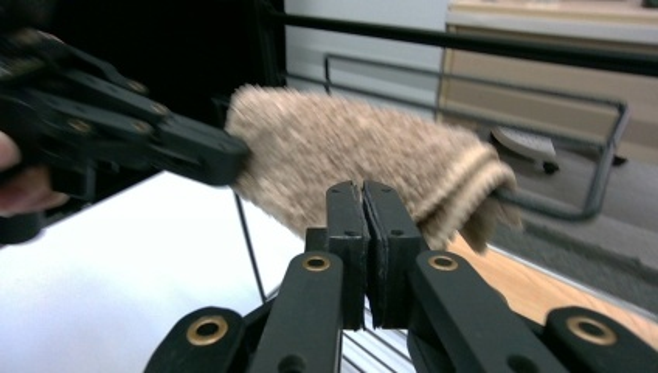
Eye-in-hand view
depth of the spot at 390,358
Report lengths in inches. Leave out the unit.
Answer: 13.1
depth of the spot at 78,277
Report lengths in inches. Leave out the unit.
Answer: 17.1
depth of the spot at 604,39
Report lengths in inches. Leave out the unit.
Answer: 37.9
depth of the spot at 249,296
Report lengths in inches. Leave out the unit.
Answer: 15.7
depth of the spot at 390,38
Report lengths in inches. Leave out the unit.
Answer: 42.9
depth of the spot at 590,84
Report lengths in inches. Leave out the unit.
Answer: 42.5
